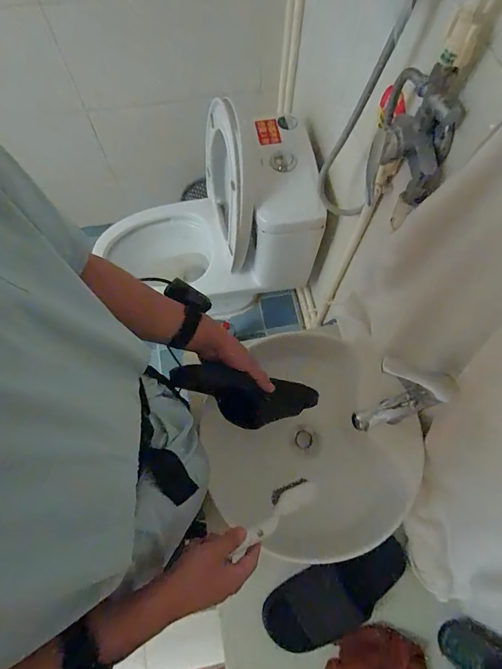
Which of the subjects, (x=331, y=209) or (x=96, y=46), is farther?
(x=96, y=46)

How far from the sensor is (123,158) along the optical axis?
4.631 ft

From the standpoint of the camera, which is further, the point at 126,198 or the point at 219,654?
the point at 126,198

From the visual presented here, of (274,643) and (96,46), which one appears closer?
(274,643)

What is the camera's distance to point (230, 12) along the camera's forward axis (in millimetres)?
887

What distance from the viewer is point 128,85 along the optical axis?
120.9 cm

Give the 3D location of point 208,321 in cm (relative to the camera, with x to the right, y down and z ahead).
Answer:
(-6.4, -1.9, 55.1)

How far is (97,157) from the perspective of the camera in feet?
4.644

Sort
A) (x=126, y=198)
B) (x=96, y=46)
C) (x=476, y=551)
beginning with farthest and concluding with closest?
(x=126, y=198), (x=96, y=46), (x=476, y=551)

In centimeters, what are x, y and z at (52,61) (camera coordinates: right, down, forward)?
(-63.2, -86.9, 116.3)

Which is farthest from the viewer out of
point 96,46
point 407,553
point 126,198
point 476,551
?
point 126,198

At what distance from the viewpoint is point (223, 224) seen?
4.071ft

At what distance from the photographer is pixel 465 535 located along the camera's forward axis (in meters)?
0.652

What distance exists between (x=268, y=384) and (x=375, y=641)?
20.19 inches

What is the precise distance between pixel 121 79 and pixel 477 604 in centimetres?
163.5

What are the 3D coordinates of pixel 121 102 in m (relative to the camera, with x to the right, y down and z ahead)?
(-0.446, -0.798, 1.260)

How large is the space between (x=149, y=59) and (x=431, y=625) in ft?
5.165

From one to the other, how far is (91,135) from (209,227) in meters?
0.593

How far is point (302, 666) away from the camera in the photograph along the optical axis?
639 mm

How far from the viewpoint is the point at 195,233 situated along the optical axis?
1.293m

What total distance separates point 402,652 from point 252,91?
1.370 metres

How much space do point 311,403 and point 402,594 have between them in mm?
407

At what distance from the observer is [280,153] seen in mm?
940
